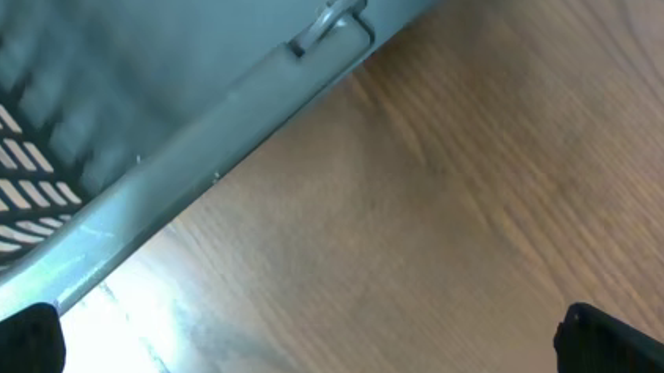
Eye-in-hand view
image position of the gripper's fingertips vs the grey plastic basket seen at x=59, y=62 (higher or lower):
Lower.
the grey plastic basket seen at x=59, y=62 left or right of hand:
Left.
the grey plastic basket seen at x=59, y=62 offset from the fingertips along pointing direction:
30.4 cm.
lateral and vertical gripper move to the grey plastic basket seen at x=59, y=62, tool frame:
Left 18.7 cm and down 3.4 cm.
